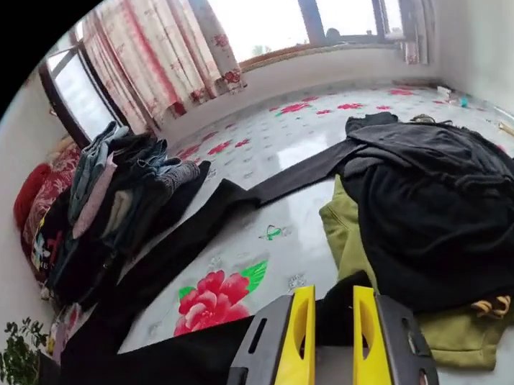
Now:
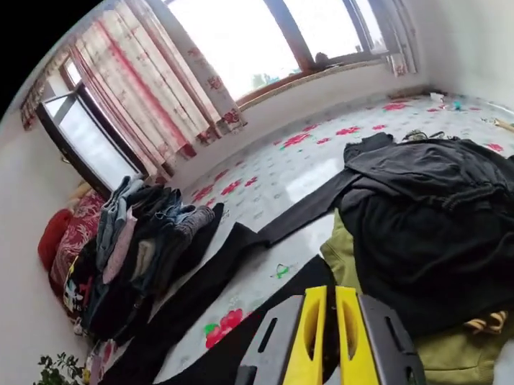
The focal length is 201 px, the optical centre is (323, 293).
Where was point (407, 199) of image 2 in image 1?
[418, 172]
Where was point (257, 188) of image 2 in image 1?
[248, 149]
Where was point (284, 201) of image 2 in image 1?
[277, 164]
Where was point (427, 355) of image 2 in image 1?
[433, 334]
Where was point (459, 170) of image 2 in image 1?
[471, 156]
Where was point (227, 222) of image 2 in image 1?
[213, 180]
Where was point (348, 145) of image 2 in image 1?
[351, 119]
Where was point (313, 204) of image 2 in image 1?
[312, 168]
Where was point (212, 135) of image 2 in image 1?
[206, 95]
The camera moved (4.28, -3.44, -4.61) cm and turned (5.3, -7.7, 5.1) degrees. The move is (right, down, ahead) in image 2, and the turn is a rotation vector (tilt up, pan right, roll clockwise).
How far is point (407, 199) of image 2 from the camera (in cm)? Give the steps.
Same point in image 1: (418, 172)
Lens distortion: too large to triangulate
Depth ≈ 40.0 cm
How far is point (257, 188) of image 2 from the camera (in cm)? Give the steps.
Same point in image 1: (248, 149)
Lens distortion: too large to triangulate
Depth ≈ 93.4 cm
